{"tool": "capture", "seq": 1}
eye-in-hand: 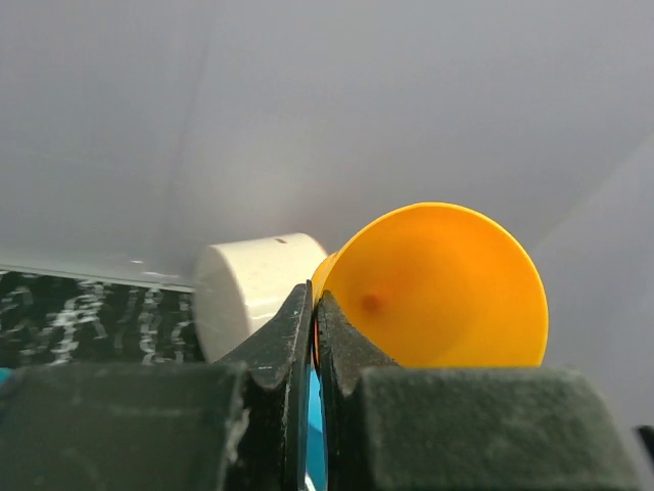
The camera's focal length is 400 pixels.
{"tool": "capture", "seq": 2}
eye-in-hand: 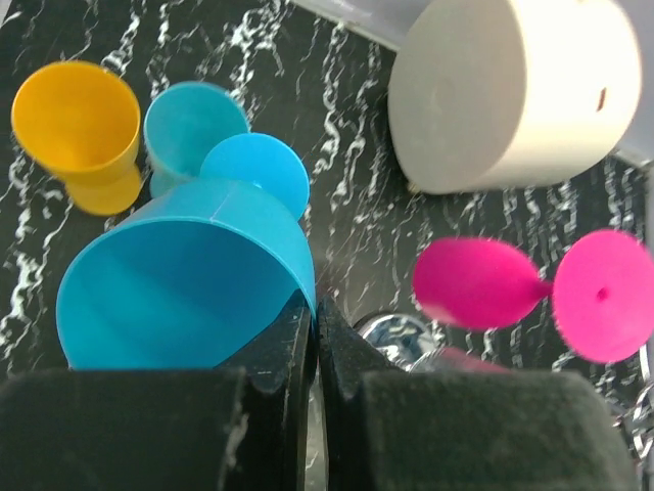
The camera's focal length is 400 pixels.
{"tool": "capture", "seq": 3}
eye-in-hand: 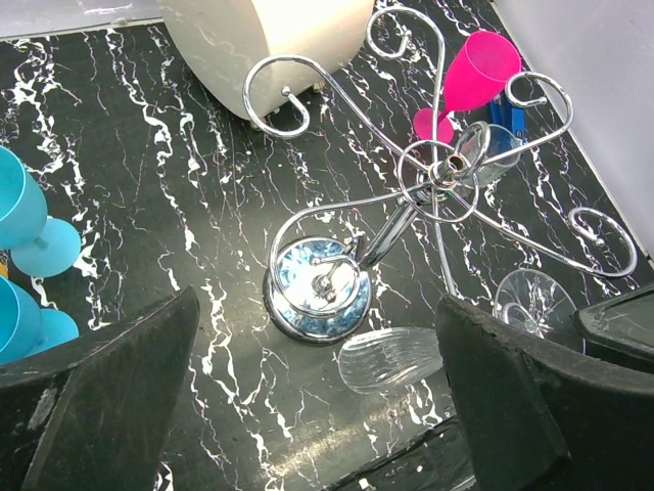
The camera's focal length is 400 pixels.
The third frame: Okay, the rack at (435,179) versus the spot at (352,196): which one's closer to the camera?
The rack at (435,179)

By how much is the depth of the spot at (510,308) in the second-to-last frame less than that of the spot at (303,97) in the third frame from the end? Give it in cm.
28.8 cm

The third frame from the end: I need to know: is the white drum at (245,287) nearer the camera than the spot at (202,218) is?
Yes

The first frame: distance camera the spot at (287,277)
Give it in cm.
Approx. 59.0 cm

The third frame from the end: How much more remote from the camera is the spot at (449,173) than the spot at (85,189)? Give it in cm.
Approx. 10.6 cm

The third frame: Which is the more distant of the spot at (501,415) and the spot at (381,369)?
The spot at (381,369)

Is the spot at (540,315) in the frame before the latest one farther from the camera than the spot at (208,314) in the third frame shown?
Yes

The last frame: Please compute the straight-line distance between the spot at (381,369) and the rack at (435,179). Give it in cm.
Approx. 34.1 cm

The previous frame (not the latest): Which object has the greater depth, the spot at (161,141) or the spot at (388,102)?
The spot at (388,102)

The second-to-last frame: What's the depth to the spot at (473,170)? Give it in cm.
Approx. 44.2 cm

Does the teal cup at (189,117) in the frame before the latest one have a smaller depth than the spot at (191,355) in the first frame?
Yes

